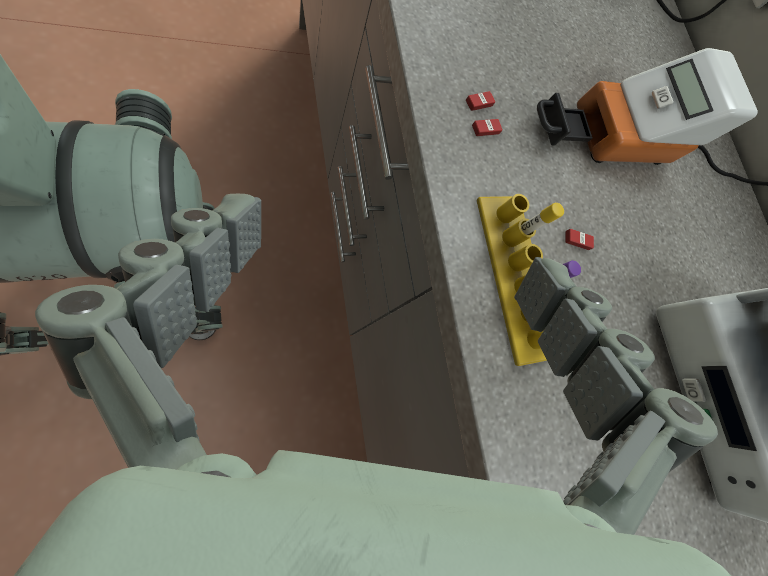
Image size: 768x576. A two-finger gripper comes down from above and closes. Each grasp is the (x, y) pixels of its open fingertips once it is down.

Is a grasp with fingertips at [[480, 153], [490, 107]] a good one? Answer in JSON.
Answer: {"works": false, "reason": "blocked"}

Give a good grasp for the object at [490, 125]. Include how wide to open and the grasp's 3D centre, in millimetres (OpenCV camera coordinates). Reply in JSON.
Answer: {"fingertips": [[480, 116], [491, 143]], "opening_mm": 39, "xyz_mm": [132, -205, 443]}

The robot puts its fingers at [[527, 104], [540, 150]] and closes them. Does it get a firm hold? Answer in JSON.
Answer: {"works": true}

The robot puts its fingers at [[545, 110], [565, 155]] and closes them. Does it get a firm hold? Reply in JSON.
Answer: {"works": false, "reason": "finger_hits_object"}

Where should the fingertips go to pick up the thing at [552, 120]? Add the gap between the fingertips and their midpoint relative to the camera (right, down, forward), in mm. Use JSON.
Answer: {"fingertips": [[530, 99], [548, 156]], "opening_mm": 88, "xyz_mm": [210, -216, 461]}

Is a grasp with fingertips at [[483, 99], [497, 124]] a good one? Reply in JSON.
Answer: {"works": false, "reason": "finger_hits_object"}

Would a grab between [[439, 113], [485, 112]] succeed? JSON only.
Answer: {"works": false, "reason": "slips"}

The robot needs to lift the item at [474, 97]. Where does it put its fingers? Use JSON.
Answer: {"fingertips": [[472, 90], [486, 115]]}

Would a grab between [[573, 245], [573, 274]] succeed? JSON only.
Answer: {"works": false, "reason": "finger_hits_object"}

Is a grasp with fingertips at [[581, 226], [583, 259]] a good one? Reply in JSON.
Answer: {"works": true}

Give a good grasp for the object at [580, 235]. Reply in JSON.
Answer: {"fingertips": [[577, 227], [577, 254]]}

